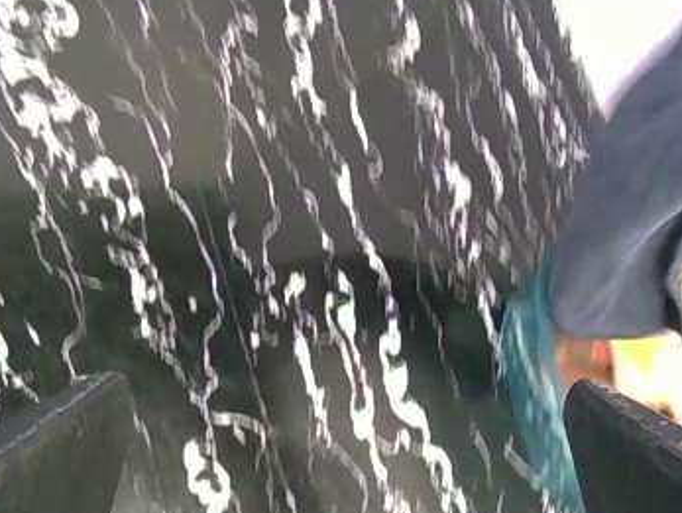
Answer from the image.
- the surface at (132, 207) vs the surface at (61, 470), which is further away
= surface at (132, 207)
- the surface at (209, 289) vs the surface at (510, 170), which is further away
= surface at (510, 170)
- the surface at (209, 445) vs the surface at (574, 352), which is further away
= surface at (574, 352)
- How far back from the lens is the surface at (59, 52) (millimeters)?
= 510
- Let me check the distance from the surface at (209, 289) to the surface at (209, 445). (in millimeters)
= 103
